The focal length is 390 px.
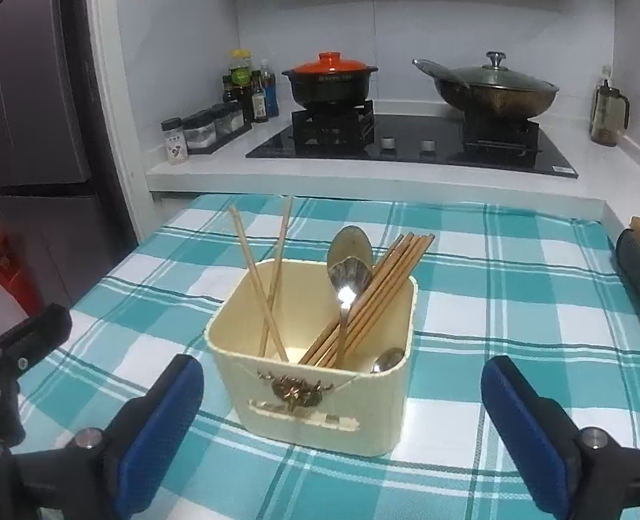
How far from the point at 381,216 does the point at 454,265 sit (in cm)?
18.6

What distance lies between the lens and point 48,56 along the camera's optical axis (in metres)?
0.714

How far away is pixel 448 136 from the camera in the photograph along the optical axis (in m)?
0.894

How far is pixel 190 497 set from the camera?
288 mm

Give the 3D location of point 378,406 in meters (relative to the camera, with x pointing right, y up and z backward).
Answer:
(0.042, -0.109, -0.270)

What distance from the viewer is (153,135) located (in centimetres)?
87.9

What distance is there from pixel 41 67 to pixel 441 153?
1.067 meters

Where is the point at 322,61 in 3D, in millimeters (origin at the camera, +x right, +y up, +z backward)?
(1, 507, -896)

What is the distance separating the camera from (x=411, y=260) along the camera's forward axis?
0.334m

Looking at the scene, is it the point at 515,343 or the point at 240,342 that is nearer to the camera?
the point at 240,342

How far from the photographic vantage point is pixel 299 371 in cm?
26.3

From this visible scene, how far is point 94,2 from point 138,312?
0.678m

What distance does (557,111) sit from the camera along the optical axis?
0.983 m

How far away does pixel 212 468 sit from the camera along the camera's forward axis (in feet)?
1.035

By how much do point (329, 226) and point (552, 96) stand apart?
1.961ft

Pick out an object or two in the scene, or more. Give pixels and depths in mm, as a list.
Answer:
- cream holder [313,374]: 261 mm

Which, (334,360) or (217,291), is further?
(217,291)

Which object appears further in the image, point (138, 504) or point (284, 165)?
point (284, 165)
